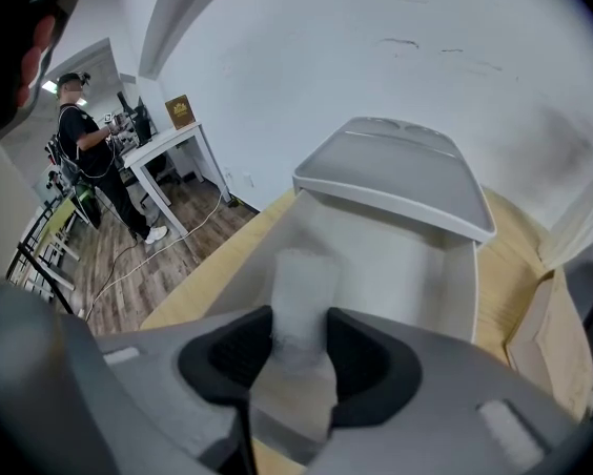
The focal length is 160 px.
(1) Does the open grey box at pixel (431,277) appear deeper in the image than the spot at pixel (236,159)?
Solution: No.
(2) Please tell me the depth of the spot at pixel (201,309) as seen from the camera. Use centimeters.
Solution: 17.9 centimeters.
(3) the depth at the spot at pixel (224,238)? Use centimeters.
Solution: 115.3 centimeters.
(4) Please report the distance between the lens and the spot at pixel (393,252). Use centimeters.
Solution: 16.2 centimeters.
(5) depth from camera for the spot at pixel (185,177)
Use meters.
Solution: 1.666 meters.
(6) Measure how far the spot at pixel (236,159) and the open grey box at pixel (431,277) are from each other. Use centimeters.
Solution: 105.4 centimeters.
